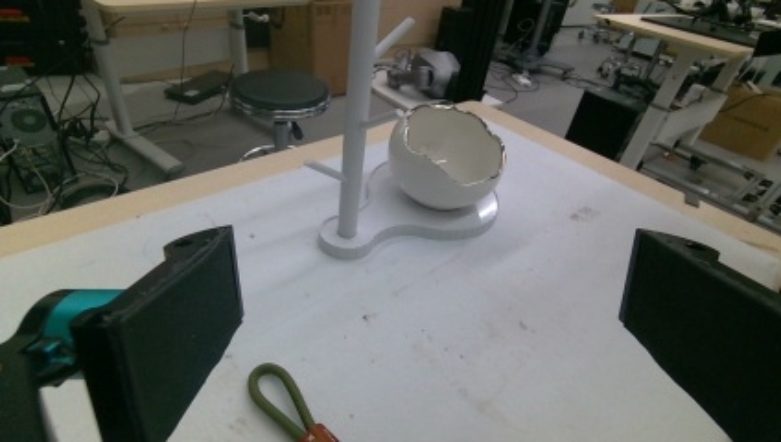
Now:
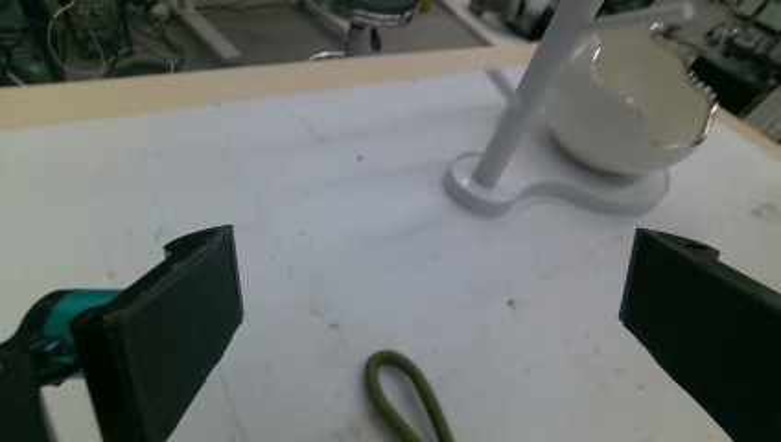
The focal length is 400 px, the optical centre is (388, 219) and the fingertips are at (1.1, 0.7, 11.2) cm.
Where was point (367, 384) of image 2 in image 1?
[249, 389]
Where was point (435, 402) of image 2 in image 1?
[298, 392]
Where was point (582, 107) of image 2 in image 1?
[408, 168]
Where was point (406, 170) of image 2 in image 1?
[288, 238]
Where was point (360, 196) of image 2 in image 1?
[250, 263]
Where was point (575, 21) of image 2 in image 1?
[354, 122]
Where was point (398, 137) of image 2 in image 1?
[283, 214]
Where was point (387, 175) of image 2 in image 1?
[273, 245]
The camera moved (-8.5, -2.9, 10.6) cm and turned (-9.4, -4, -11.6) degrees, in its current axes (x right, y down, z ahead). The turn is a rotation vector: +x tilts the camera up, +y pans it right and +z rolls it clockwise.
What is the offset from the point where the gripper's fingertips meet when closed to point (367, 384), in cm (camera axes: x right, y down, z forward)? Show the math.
Same point in image 1: (249, 389)
Lens distortion: small
With the camera's turn undone = (249, 389) rotated by (9.4, 4, 11.6) degrees = (263, 288)
Parallax in x = 263 - 367 = -104 px
Pixels from centre = 263 - 388 = -125 px
Depth = (focal length × move right - pixels from centre × move ahead) / parallax = (400 × (-8.5) - (-125) × 10.6) / (-104) = (-3400 - (-1325)) / (-104) = -2075 / (-104) = 20.0 cm
Right of the camera = (x - centre x) × depth / focal length = (367 - 388) × 20.0 / 400 = -1.1 cm
Down from the camera = (y - centre y) × depth / focal length = (384 - 219) × 20.0 / 400 = 8.2 cm
Offset = (right, down, depth) - fingertips = (-1.1, 8.2, 20.0) - (1.1, 0.7, 11.2) = (-2.2, 7.5, 8.8) cm
Between the fingers? no
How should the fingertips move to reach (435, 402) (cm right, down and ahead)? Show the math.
Same point in image 1: (298, 392)
Lens distortion: small
With the camera's turn undone = (298, 392) rotated by (9.4, 4, 11.6) degrees = (306, 300)
Parallax in x = 306 - 435 = -129 px
Pixels from centre = 306 - 388 = -82 px
Depth = (focal length × move right - pixels from centre × move ahead) / parallax = (400 × (-8.5) - (-82) × 10.6) / (-129) = (-3400 - (-869.2)) / (-129) = -2530.8 / (-129) = 19.6 cm
Right of the camera = (x - centre x) × depth / focal length = (435 - 388) × 19.6 / 400 = 2.3 cm
Down from the camera = (y - centre y) × depth / focal length = (402 - 219) × 19.6 / 400 = 9.0 cm
Offset = (right, down, depth) - fingertips = (2.3, 9.0, 19.6) - (1.1, 0.7, 11.2) = (1.2, 8.3, 8.4) cm
Between the fingers? no
